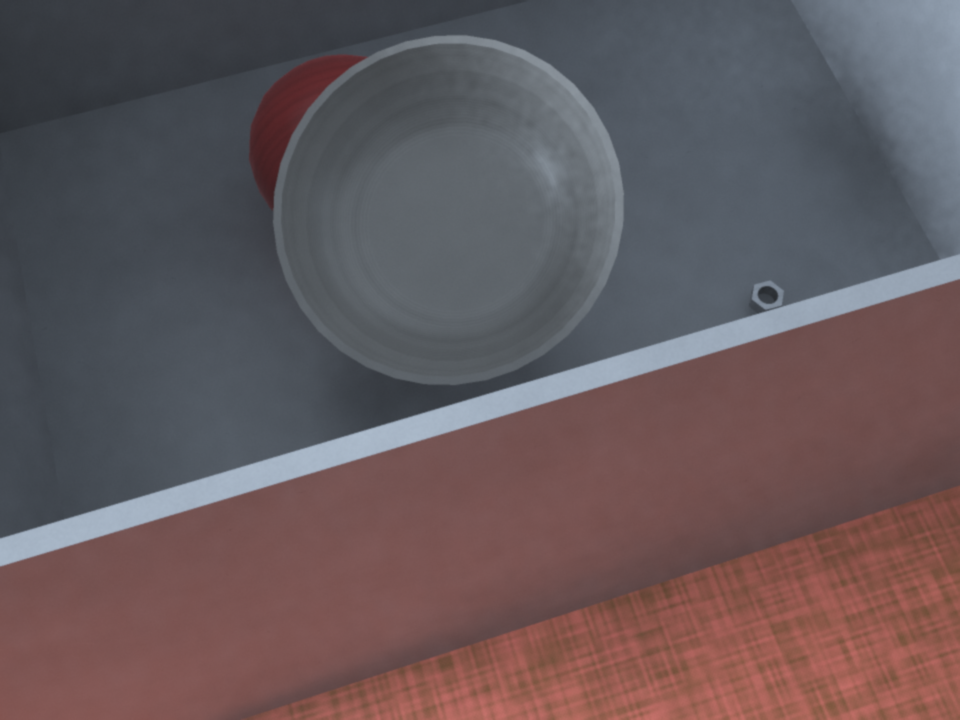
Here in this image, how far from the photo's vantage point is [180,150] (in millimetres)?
531

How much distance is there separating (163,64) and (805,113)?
0.302 metres

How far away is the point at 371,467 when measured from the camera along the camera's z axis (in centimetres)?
24.1

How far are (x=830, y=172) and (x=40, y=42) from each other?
35.8 centimetres

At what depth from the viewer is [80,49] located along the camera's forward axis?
19.93 inches

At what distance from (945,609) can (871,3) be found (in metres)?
0.260

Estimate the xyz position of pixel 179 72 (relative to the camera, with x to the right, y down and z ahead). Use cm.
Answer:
(-14.2, -13.6, 53.8)

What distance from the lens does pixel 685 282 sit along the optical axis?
50.1 centimetres

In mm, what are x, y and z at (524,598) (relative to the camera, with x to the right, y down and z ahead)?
(15, 83, 395)

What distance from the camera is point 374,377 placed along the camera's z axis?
0.481 metres

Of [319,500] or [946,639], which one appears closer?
[319,500]

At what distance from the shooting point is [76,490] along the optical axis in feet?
1.509

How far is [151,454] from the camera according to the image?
0.466 meters

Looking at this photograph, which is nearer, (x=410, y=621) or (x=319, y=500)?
(x=319, y=500)

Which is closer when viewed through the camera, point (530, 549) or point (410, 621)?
point (530, 549)

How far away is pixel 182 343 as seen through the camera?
48.8 centimetres

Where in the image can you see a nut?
(768, 290)

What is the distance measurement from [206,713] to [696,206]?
29.9 cm
